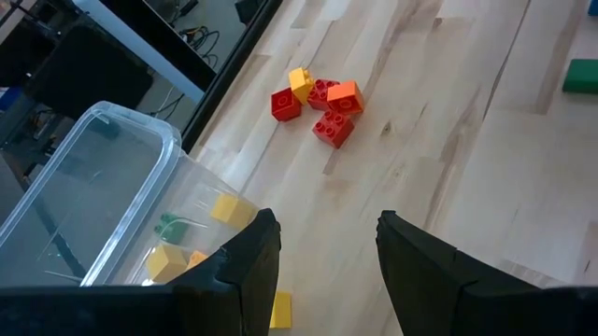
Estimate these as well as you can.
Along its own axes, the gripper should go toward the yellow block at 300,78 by 1 cm to the left and 4 cm up.
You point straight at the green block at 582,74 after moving 22 cm to the right and 5 cm up.
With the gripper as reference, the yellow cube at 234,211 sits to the left.
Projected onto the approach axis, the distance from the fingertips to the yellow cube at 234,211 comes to 20 cm.
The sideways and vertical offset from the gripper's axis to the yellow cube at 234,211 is 8 cm to the left and 10 cm down.
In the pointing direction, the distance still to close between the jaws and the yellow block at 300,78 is 29 cm.
